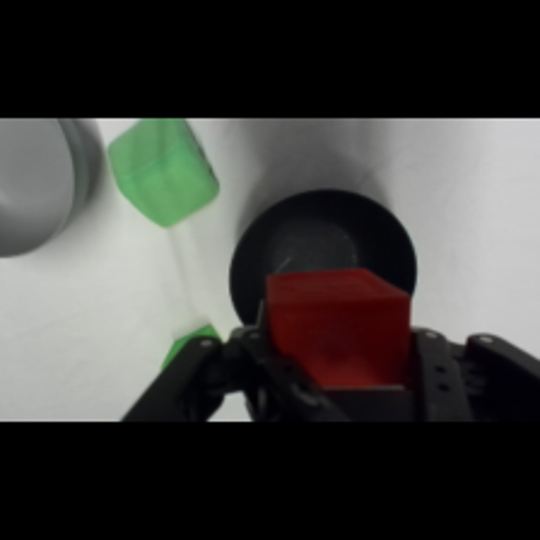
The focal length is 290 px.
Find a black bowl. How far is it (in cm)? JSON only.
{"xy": [256, 254], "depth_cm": 30.6}
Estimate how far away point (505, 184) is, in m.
0.295
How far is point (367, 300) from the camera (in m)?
0.107
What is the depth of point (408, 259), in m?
0.276
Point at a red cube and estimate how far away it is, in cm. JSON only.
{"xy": [338, 329], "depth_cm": 10.9}
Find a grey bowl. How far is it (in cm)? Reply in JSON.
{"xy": [37, 182], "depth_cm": 30.9}
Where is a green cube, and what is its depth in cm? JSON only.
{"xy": [162, 172], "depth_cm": 26.1}
